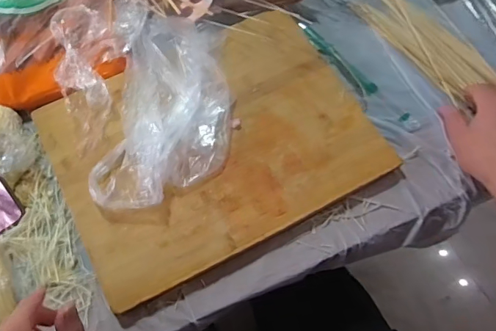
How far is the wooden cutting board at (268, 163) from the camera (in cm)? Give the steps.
Endpoints: (77, 233), (355, 95)
Actual size ≈ 38.5 cm
Size in pixels = √((355 - 77)² + (233 - 95)²) = 310 px
Focal length ≈ 430 px
Distance from the camera = focal length · actual size / size in pixels = 430 · 38.5 / 310 = 53.4 cm
